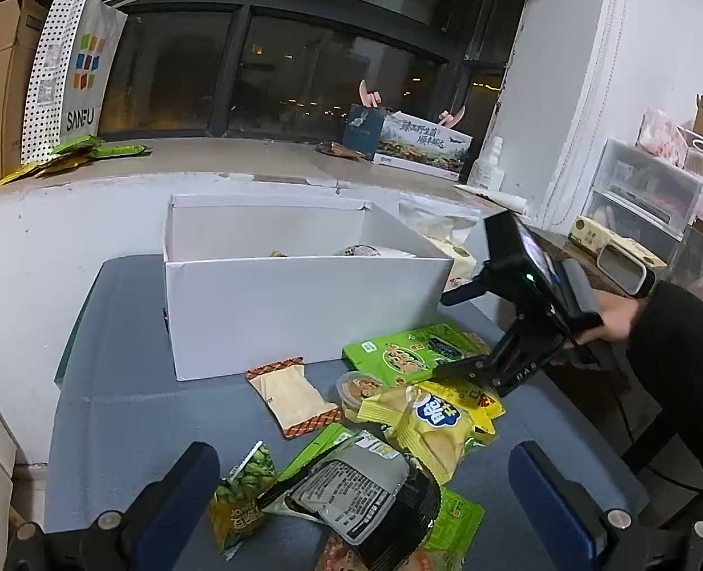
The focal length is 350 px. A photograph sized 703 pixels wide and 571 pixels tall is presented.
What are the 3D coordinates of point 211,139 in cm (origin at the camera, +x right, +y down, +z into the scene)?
(-36.9, -40.0, 82.7)

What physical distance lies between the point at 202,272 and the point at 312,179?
0.34 m

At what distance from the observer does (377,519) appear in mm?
152

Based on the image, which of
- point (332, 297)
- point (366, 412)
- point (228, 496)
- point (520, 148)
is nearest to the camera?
point (228, 496)

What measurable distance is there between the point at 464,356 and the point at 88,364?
1.287 ft

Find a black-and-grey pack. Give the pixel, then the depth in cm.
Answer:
(356, 495), 16.0 cm

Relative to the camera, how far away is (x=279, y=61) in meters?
0.86

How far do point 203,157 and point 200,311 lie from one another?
0.44 metres

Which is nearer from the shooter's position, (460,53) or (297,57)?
(297,57)

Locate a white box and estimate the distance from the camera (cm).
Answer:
[282,302], 28.7 cm

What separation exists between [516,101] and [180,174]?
86.2cm

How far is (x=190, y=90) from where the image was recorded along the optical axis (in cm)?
80.9

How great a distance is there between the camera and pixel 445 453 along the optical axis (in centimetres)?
21.0

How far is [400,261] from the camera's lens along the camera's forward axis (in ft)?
1.05

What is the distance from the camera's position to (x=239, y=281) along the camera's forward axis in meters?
0.26

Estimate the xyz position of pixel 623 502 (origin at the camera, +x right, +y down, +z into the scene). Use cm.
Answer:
(29.2, 21.7, 23.4)

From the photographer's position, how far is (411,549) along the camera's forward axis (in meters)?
0.15

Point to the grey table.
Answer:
(144, 404)

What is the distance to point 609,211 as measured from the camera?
0.77 m

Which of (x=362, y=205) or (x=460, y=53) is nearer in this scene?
(x=362, y=205)
